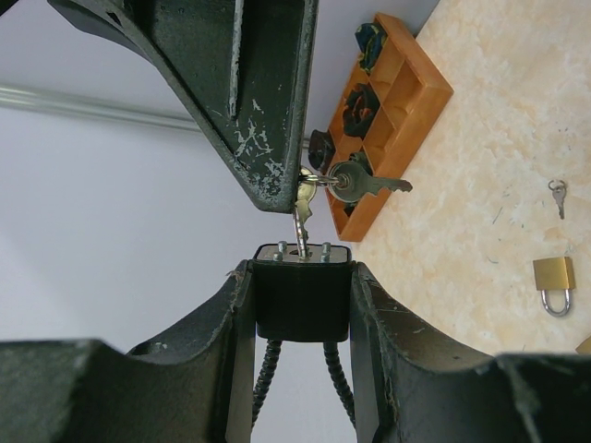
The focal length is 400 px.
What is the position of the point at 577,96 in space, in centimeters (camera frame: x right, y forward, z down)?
(28.2, 38.8, -12.5)

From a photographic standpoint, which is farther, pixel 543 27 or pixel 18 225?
pixel 18 225

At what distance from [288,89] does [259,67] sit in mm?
12

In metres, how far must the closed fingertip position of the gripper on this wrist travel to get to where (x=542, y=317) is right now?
0.366

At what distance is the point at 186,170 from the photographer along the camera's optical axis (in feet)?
2.806

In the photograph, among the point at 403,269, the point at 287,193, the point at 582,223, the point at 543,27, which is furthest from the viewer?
the point at 403,269

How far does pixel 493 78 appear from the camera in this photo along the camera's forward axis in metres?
0.499

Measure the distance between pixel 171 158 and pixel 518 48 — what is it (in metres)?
0.666

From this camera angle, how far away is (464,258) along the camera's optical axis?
520 millimetres

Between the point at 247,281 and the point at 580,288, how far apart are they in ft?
1.241

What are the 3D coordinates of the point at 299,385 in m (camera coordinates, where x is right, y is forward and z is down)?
(0.007, 0.701, 0.289)

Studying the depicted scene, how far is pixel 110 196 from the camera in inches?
30.45

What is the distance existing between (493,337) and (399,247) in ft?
0.768

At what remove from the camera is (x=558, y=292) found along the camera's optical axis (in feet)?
1.270

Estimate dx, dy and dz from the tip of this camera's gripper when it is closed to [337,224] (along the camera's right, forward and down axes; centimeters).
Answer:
(8.1, 65.4, -1.3)

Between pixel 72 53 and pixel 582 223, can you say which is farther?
pixel 72 53

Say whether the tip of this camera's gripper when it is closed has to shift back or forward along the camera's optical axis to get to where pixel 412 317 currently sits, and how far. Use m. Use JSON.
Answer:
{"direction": "back", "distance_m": 0.057}

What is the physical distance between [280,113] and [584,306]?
380 millimetres

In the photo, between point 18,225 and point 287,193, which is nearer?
point 287,193

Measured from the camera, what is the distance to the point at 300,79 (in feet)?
0.409

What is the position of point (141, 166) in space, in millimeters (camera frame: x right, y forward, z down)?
(-316, 827, -113)

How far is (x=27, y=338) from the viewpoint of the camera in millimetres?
615

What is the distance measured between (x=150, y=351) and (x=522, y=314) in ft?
1.495

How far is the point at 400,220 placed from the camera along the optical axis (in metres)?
0.677

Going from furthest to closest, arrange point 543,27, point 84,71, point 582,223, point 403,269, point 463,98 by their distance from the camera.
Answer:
point 84,71 → point 403,269 → point 463,98 → point 543,27 → point 582,223

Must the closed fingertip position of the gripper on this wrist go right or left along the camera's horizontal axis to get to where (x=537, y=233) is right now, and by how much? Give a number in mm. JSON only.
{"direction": "right", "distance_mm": 256}

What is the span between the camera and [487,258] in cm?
48.3
